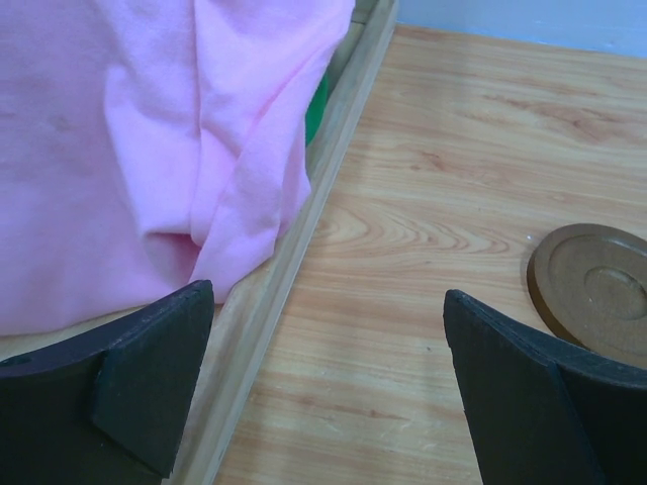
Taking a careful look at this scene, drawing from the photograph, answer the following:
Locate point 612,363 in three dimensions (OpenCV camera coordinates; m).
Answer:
(0.060, 0.025, 0.083)

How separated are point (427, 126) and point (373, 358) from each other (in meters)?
0.227

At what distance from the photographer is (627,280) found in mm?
260

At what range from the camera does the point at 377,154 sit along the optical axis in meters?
0.335

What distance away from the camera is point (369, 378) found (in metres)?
0.221

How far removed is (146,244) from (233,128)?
7.3 centimetres

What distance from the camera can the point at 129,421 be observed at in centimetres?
8.9

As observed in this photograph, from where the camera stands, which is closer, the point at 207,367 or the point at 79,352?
the point at 79,352

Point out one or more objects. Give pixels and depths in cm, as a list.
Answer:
- dark coaster (596, 293): 25.3 cm

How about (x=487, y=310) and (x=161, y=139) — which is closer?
(x=487, y=310)

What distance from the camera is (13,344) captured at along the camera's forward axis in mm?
216

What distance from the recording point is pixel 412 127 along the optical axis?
14.09 inches

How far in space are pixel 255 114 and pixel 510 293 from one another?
0.637 ft

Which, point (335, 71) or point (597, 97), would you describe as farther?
point (597, 97)

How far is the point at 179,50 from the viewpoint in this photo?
184 mm

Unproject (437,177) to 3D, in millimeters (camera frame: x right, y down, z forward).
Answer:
(87, -56, 321)

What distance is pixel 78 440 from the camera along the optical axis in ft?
0.235

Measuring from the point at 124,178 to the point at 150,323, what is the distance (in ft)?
0.390
